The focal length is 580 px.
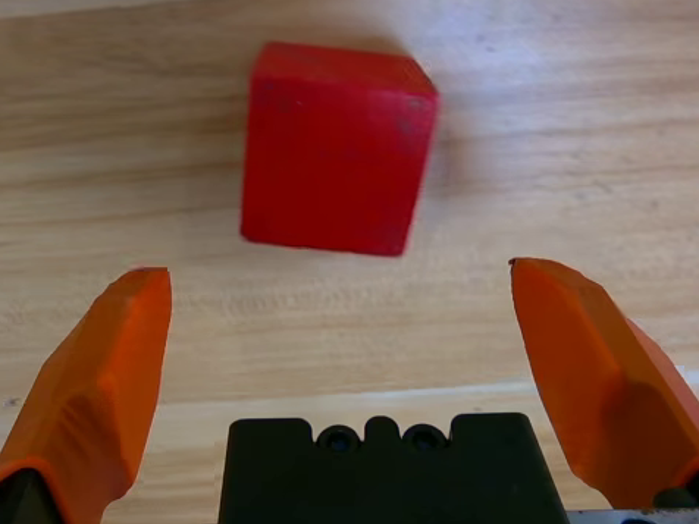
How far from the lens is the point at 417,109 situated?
0.396ft

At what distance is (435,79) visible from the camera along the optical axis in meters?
0.158

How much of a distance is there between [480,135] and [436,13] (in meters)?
0.036

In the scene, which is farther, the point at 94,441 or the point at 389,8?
the point at 389,8

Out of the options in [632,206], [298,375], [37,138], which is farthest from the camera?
[298,375]

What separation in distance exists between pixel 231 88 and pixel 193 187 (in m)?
0.032

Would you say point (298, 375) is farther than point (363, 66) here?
Yes

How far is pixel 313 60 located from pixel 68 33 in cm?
6.8

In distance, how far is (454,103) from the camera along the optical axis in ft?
0.532

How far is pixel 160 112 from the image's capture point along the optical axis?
0.518ft

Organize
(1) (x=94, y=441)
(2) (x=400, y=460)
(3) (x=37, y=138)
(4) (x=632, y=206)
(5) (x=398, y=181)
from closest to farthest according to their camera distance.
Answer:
(2) (x=400, y=460)
(1) (x=94, y=441)
(5) (x=398, y=181)
(3) (x=37, y=138)
(4) (x=632, y=206)

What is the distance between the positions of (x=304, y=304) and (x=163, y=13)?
99 millimetres

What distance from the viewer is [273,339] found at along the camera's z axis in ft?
0.662

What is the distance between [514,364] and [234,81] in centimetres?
13.8

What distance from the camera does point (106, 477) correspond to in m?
0.096

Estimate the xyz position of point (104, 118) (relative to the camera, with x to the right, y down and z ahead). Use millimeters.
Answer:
(-69, -41, 158)

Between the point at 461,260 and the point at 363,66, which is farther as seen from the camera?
the point at 461,260

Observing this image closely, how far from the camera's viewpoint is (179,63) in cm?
15.1

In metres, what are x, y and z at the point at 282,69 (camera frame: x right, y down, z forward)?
(-0.014, -0.041, 0.121)

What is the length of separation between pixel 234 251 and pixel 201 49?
6.3cm

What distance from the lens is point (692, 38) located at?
157 mm

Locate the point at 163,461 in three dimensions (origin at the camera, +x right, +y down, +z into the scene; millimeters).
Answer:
(-76, 82, 231)

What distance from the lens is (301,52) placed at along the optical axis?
0.142 metres
